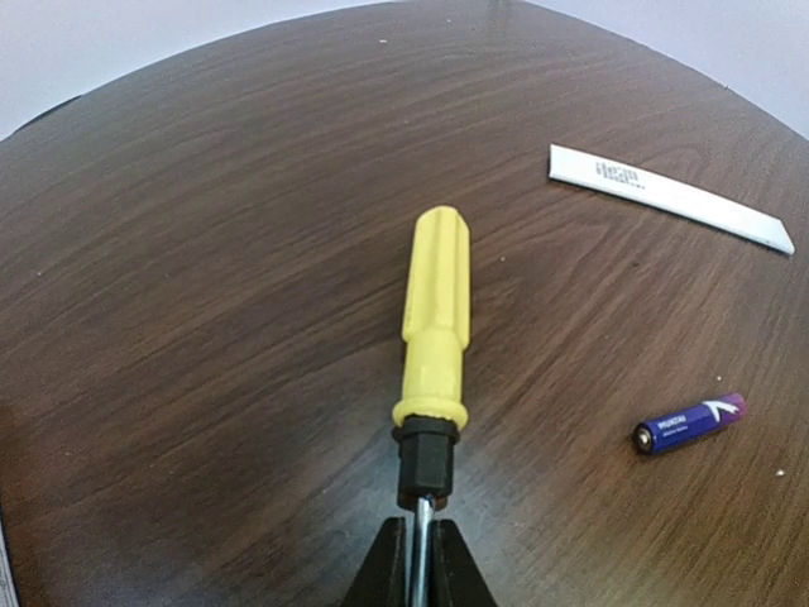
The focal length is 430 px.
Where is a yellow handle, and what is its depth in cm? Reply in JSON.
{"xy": [436, 306], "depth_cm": 12.1}
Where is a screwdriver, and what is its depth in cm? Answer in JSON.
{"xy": [431, 416], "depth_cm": 10.2}
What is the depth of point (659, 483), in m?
0.104
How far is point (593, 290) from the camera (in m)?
0.149
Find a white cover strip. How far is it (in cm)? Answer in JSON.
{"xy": [583, 170], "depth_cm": 19.0}
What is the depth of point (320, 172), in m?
0.188
